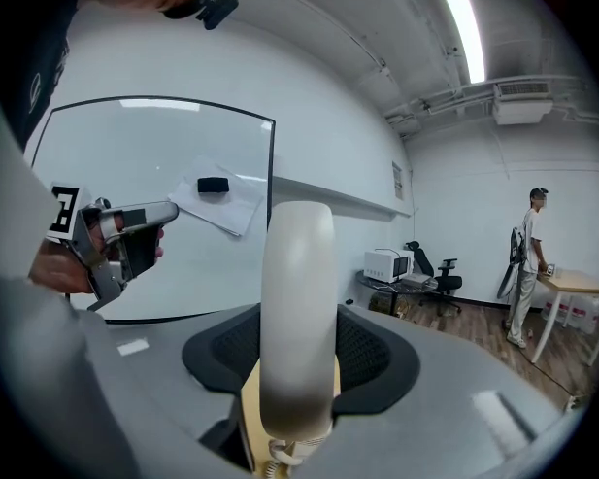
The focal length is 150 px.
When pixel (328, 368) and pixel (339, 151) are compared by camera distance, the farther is pixel (339, 151).
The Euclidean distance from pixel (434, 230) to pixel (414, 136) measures 1.86 m.
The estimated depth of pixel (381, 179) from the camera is 1.54 m.
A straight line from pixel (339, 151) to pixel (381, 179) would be 0.75 m long.
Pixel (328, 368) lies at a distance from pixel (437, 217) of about 2.98 m.
